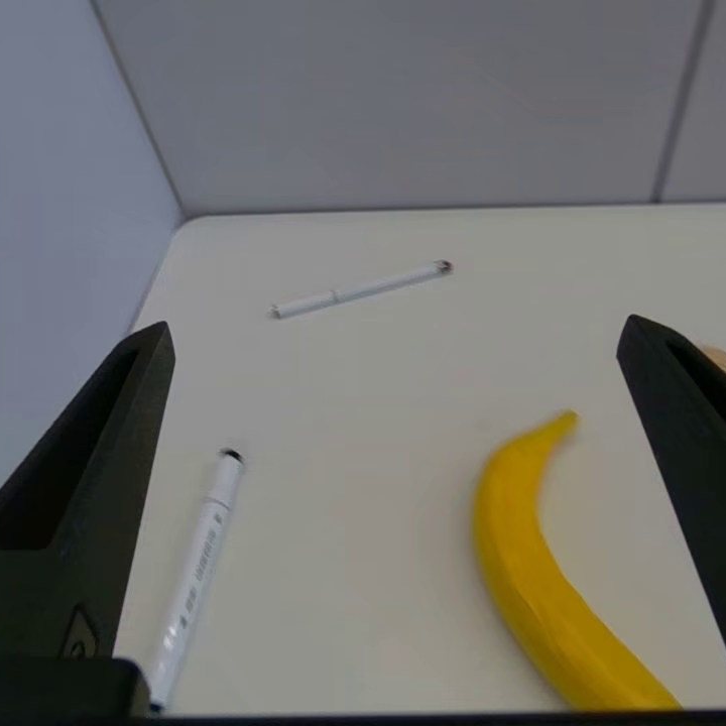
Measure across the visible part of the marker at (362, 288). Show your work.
True size ≈ 14.6 cm
Edge pixels: (270, 314), (451, 265)
Size in the image = sqrt((451 - 270)^2 + (314 - 265)^2) = 188 px
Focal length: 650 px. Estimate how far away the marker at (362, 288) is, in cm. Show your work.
Distance = focal length * true size / size in the image = 650 * 14.6 / 188 = 50.5 cm
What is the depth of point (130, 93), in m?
0.510
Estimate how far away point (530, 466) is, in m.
0.362
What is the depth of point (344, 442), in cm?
42.4
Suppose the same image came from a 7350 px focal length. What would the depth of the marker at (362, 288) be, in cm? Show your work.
Distance = focal length * true size / size in the image = 7350 * 14.6 / 188 = 570.8 cm
